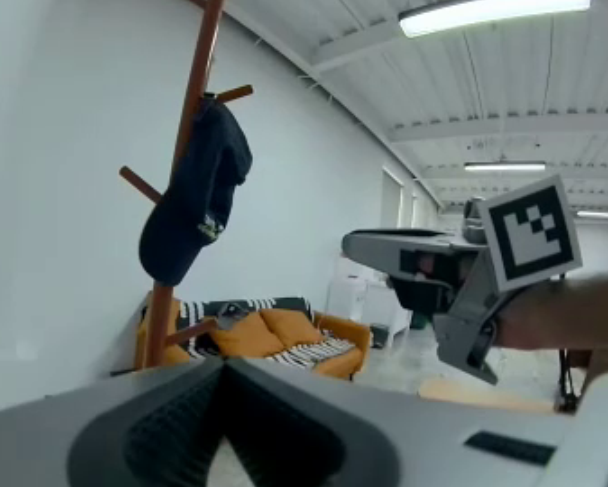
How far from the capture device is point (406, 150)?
399.4cm

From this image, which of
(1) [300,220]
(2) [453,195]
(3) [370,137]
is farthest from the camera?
(2) [453,195]

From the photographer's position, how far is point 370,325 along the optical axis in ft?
10.387

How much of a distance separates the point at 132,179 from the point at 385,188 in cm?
378.9

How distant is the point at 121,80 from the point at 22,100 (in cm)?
51.8

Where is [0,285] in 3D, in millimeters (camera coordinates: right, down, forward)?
(-1304, 218, 717)

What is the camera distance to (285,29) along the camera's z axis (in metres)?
1.774

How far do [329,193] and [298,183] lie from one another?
48.2cm

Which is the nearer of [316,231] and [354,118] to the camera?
[316,231]

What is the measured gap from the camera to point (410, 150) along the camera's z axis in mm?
4029

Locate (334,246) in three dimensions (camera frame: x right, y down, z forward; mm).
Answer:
(312, 28, 2845)

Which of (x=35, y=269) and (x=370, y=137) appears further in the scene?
(x=370, y=137)

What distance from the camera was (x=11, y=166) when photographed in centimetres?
70.2

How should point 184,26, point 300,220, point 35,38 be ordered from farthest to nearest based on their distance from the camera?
point 300,220, point 184,26, point 35,38

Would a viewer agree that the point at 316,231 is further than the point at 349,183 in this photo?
No

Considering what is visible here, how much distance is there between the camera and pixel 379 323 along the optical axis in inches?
123.32

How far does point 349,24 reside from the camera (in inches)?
68.89

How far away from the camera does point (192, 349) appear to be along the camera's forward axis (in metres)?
1.474

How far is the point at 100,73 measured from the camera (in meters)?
0.950

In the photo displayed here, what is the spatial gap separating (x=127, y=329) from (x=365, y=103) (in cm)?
308.3

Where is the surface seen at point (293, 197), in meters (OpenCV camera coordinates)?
(-0.081, -0.377, 2.246)

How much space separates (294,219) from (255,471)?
7.288ft

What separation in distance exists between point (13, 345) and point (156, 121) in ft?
4.610
